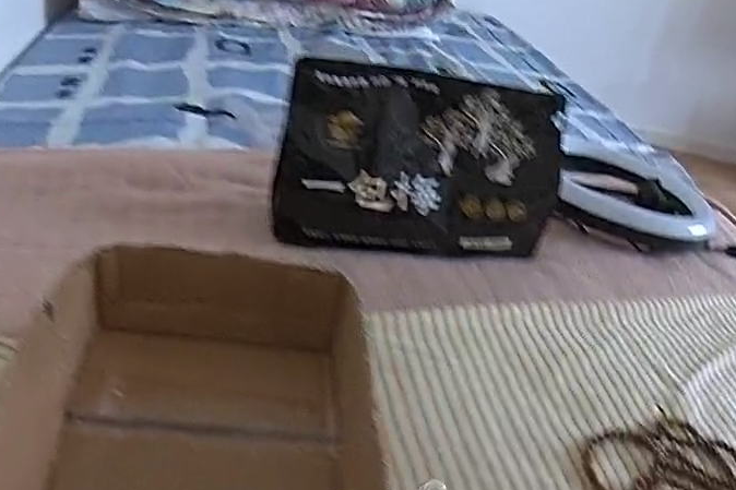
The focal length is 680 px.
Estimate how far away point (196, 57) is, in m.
0.910
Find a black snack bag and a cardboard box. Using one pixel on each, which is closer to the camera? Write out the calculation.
Black snack bag: pixel (391, 157), depth ~ 51.7 cm
Cardboard box: pixel (179, 418), depth ~ 36.2 cm
Compare the depths: 36.2 < 51.7
Answer: cardboard box
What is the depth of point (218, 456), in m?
0.350
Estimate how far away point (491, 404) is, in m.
0.432
